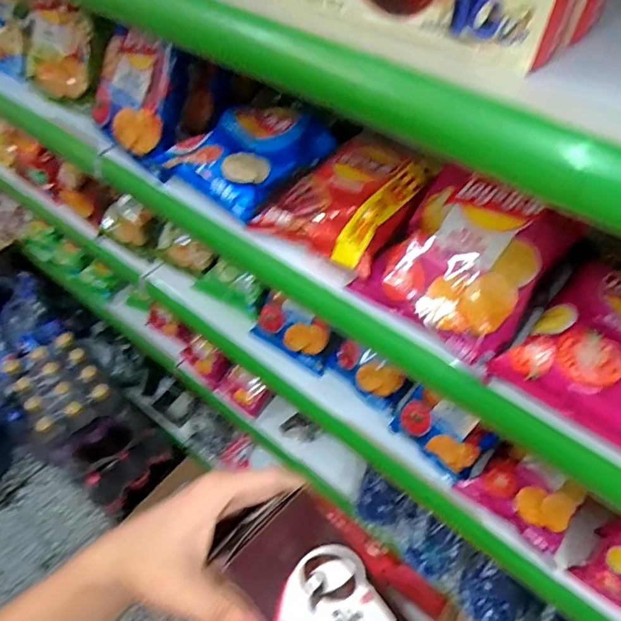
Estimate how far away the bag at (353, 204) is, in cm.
53.9
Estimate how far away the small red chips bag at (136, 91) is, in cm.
61.0
